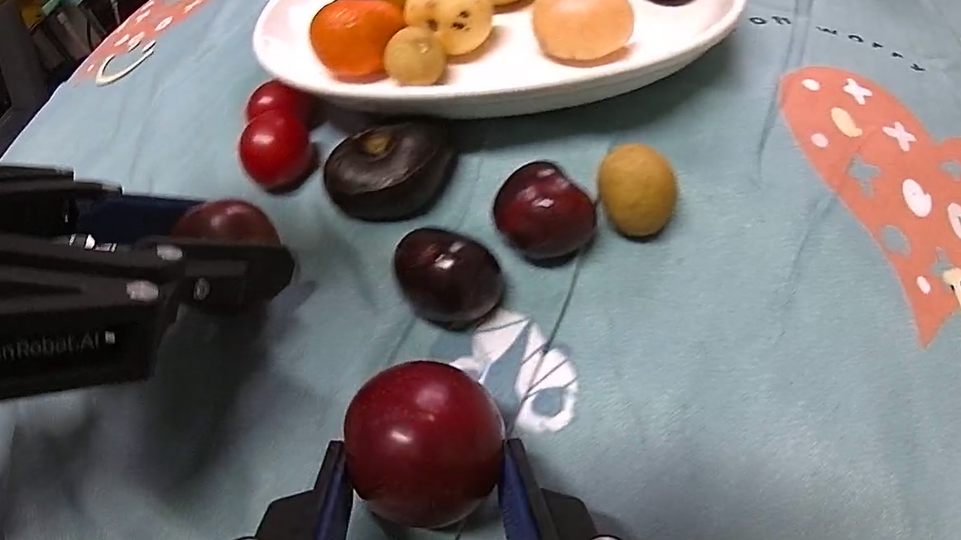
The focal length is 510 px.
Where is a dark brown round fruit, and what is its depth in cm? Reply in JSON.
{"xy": [386, 173], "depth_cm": 16.7}
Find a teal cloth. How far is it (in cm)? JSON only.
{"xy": [732, 385], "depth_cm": 12.5}
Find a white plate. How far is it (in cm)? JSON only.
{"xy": [672, 31], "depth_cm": 18.9}
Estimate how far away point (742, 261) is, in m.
0.140
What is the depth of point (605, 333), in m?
0.143
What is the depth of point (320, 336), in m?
0.164
